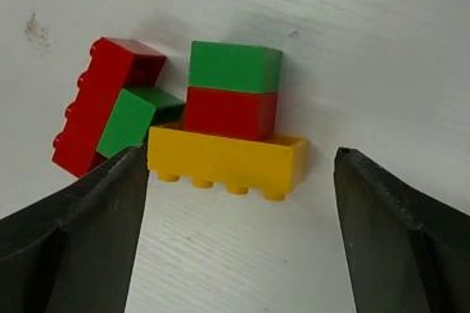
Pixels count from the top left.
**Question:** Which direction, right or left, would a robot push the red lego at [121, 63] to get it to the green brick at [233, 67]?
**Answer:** right

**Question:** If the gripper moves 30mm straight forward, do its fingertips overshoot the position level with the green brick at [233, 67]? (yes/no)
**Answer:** no

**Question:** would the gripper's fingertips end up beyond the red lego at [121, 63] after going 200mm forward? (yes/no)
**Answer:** yes

